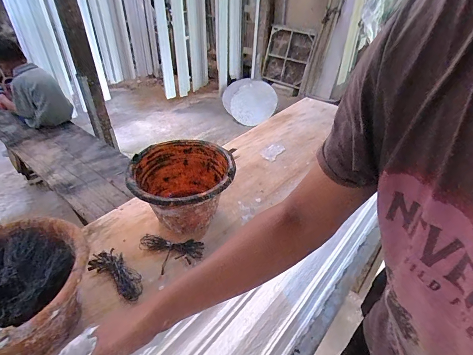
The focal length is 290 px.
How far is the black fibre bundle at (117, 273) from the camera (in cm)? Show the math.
Edge pixels: (92, 254), (141, 293)
Actual size ≈ 13.9 cm
Size in the image = √((141 − 92)² + (293 − 254)²) = 63 px
Depth = focal length × actual size / size in the image = 290 × 13.9 / 63 = 64.0 cm
